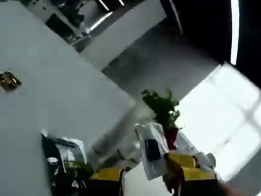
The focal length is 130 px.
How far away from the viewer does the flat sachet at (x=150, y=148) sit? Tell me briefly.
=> Close to 4.9 inches.
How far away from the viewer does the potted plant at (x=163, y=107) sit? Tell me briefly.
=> Close to 39.4 inches.
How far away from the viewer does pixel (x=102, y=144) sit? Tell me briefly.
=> Close to 11.2 inches.
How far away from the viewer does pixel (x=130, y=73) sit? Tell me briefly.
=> Close to 132.8 inches.
